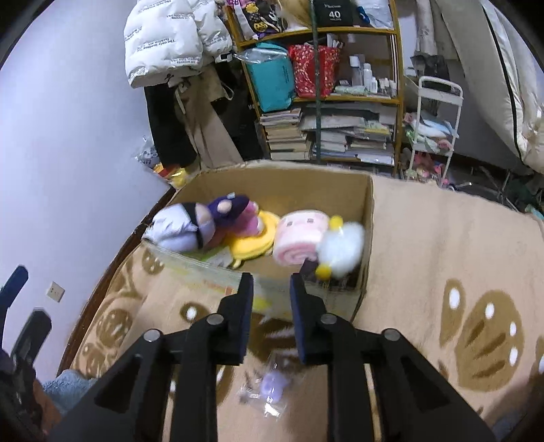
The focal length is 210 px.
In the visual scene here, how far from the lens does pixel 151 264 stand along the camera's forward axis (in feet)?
1.194

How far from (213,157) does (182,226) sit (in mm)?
989

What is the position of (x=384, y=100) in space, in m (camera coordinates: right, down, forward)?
(0.484, -0.537, 0.686)

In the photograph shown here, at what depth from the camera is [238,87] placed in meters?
0.926

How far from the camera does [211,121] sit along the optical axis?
905 millimetres

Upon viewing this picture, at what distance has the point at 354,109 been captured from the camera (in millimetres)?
835

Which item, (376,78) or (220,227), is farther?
(376,78)

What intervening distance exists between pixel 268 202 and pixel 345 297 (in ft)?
0.619

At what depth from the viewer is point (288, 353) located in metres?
0.211

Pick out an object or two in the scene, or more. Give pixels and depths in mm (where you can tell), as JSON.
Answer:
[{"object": "tan patterned blanket", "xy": [442, 245], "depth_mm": 242}, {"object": "open cardboard box", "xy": [368, 217]}]

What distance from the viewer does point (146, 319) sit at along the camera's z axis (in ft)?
0.907

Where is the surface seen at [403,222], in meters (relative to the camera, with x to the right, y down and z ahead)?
(0.211, -0.005, 0.288)

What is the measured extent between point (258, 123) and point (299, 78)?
0.317 meters

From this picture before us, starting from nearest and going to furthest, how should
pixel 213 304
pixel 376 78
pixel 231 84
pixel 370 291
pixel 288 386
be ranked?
pixel 288 386
pixel 370 291
pixel 213 304
pixel 376 78
pixel 231 84

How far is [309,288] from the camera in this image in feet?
0.467

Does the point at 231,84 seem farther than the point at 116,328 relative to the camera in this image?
Yes

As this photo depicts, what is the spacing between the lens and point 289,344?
0.218 m

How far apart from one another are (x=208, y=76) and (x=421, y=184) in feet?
3.212
